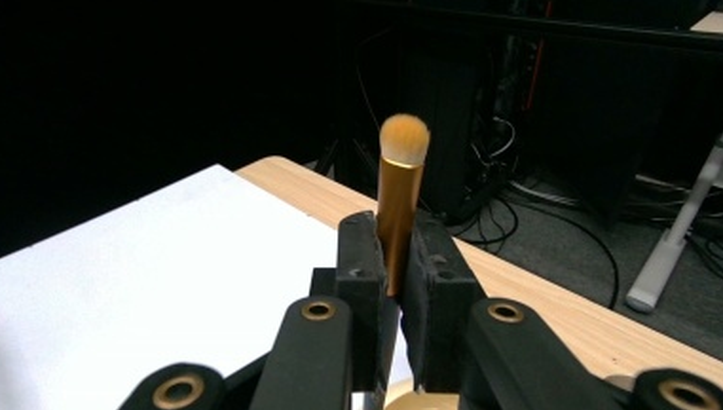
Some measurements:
Query: Could you check if the point at [429, 19] is closer to the camera than 61 centimeters?
Result: nope
Query: Could you check if the point at [475, 251] is closer to the camera than 80 centimeters?
Result: yep
Query: Could you check if the point at [226, 346] is closer to the camera than 77 centimeters?
Result: yep
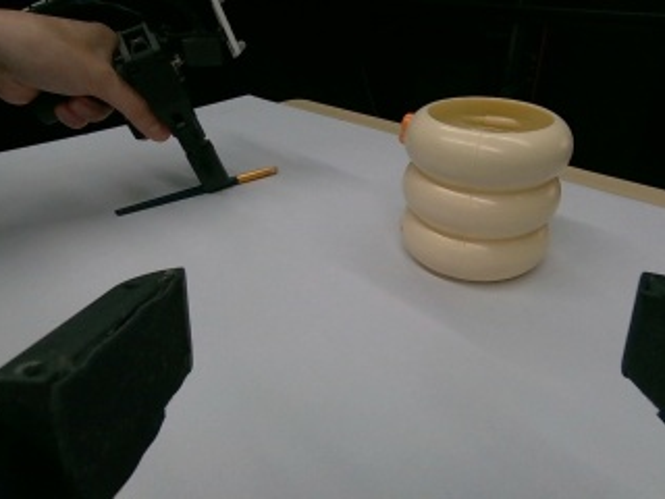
Query: Could you check if the point at [655, 462] is closer to the camera than 10 centimeters?
Result: nope
Query: Could you check if the point at [339, 102] is closer to the camera than 60 centimeters?
Result: nope
Query: Could you check if the point at [294, 219] is closer to the camera than 70 centimeters?
Result: yep
